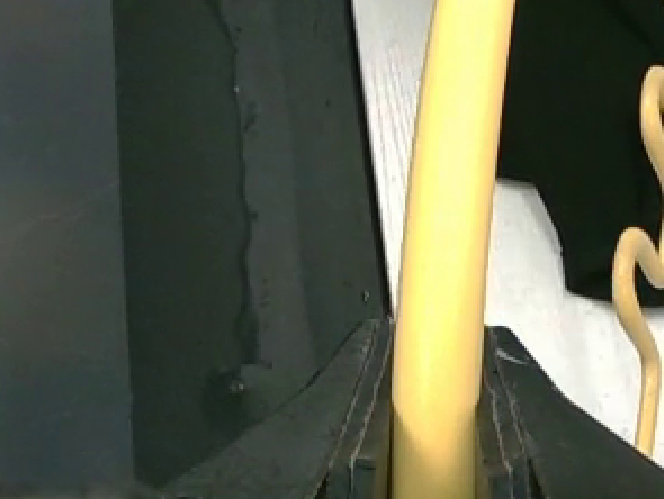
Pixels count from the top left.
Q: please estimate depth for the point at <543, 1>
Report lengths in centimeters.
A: 38.3
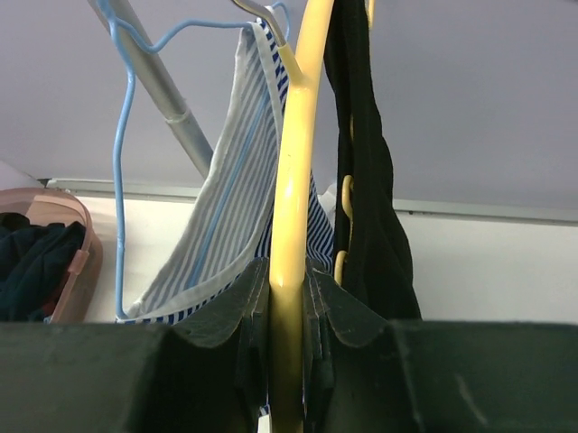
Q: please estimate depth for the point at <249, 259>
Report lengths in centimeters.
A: 32.1
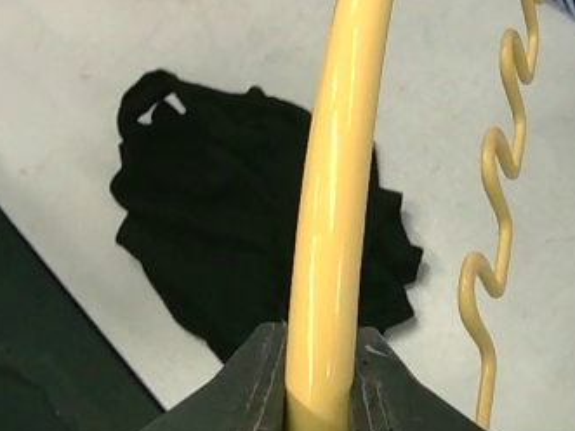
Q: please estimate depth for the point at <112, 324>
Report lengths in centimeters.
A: 56.2
